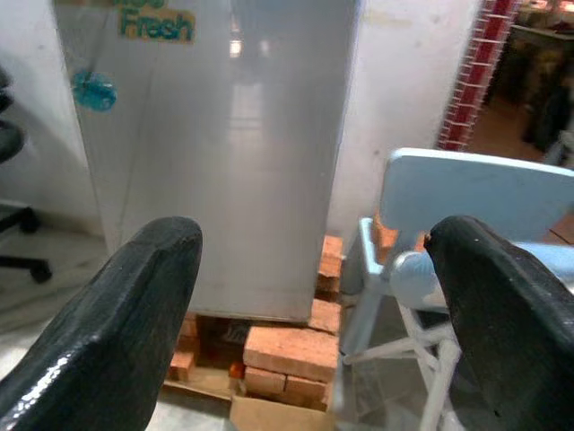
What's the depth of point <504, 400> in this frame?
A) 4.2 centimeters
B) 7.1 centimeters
B)
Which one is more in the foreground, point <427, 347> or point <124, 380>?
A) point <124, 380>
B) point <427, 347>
A)
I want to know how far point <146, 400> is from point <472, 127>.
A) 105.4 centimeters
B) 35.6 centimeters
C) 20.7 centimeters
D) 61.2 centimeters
A)
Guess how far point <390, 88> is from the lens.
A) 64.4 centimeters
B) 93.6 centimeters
B)
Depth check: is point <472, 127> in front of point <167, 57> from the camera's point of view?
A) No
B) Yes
A)
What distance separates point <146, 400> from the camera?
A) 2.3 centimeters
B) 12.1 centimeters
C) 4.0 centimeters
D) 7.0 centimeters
D)
